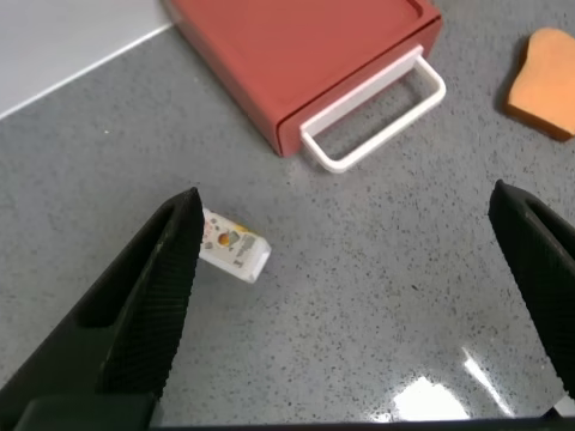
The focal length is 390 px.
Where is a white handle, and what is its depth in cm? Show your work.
Pixel: (411, 60)
Opposite edges: (357, 86), (391, 137)
Apparent size = sqrt((391 - 357)^2 + (137 - 86)^2) = 61 px
Real size ≈ 5.8 cm
Depth = focal length * real size / apparent size = 390 * 5.8 / 61 = 37.1 cm
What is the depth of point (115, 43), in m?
0.43
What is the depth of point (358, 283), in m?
0.38
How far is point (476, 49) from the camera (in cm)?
44.5
